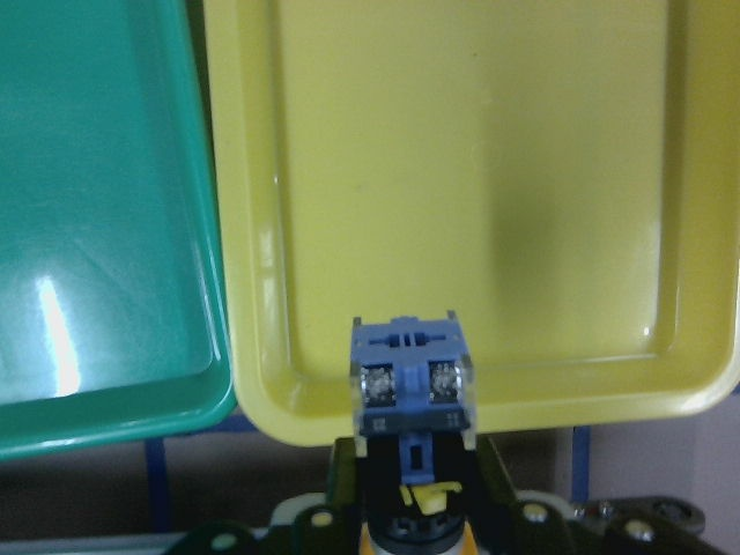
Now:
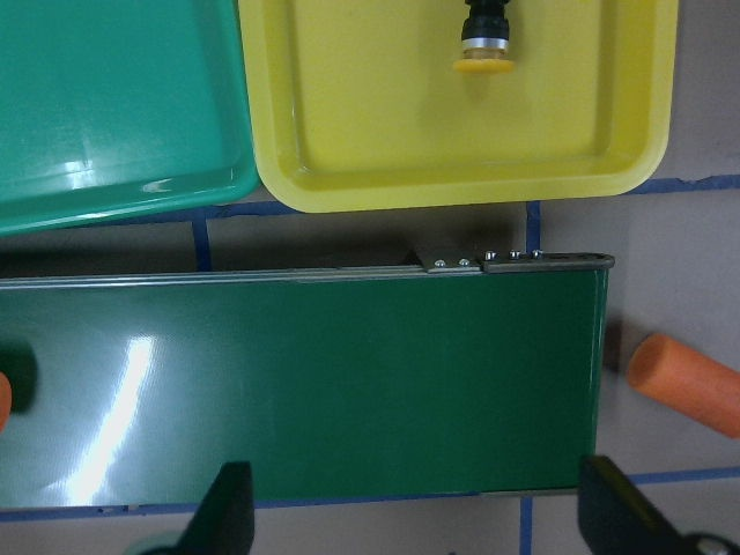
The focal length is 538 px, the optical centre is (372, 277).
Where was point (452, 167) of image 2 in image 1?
[482, 374]
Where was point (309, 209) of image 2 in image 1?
[302, 441]
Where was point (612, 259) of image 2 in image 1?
[702, 519]
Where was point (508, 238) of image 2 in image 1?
[549, 457]
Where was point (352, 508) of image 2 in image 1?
out of view
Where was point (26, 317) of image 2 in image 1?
out of view
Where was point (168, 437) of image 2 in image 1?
out of view
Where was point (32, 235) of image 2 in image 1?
out of view
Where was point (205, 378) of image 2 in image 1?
out of view
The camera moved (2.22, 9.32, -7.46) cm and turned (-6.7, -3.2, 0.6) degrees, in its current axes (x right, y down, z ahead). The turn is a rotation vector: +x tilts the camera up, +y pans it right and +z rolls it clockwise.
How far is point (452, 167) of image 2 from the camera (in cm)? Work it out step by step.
Match in image 1: (482, 374)
Lens distortion: small
With the camera's turn undone = (482, 374) rotated by (6.7, 3.2, -0.6) degrees = (513, 310)
Shift in y = 310 - 167 = 143 px
Pixels from centre = 310 - 277 = 33 px
Depth = (focal length * move down - pixels from centre * move ahead) / shift = (538 * 9.32 - 33 * (-7.46)) / 143 = (5014.16 - (-246.18)) / 143 = 5260.34 / 143 = 36.8 cm
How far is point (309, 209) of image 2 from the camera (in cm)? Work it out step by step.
Match in image 1: (302, 441)
Lens distortion: small
With the camera's turn undone = (302, 441) rotated by (6.7, 3.2, -0.6) degrees = (335, 374)
Shift in y = 374 - 209 = 165 px
Pixels from centre = 374 - 277 = 97 px
Depth = (focal length * move down - pixels from centre * move ahead) / shift = (538 * 9.32 - 97 * (-7.46)) / 165 = (5014.16 - (-723.62)) / 165 = 5737.78 / 165 = 34.8 cm
